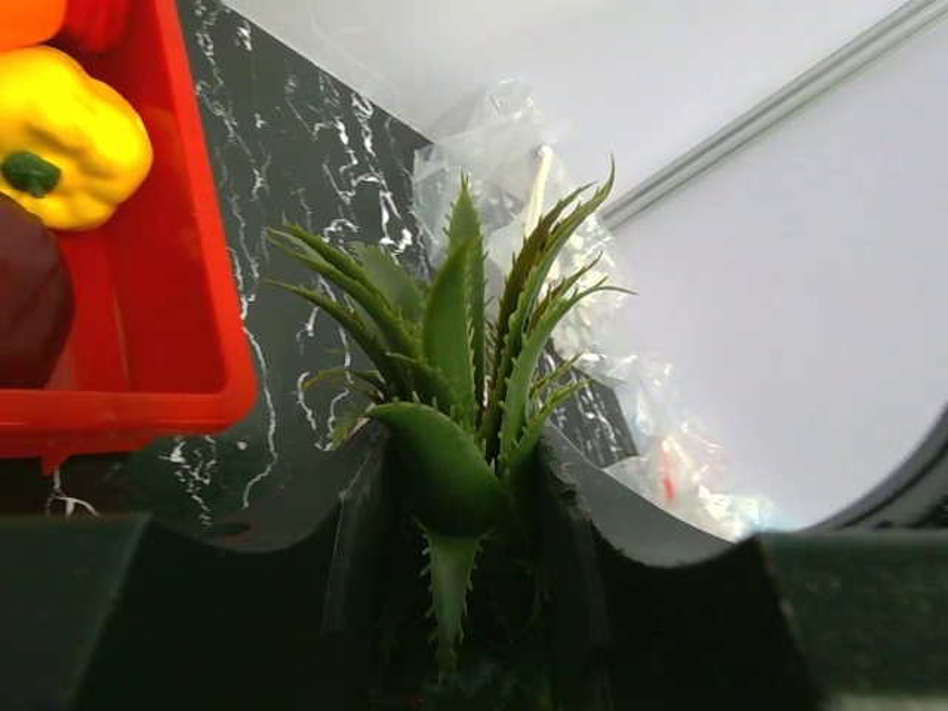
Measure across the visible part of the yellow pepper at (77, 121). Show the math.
True size ≈ 7.4 cm
Edges: (77, 64), (77, 228)
Apparent size = 228 - 64 = 164 px
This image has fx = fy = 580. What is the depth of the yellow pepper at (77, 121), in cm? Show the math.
Depth = focal length · true size / apparent size = 580 · 7.4 / 164 = 26.2 cm
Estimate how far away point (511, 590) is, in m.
0.107
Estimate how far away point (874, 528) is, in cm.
15.3
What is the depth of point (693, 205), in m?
0.819
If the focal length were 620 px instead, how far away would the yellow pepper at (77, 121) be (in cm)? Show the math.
Depth = focal length · true size / apparent size = 620 · 7.4 / 164 = 28.0 cm
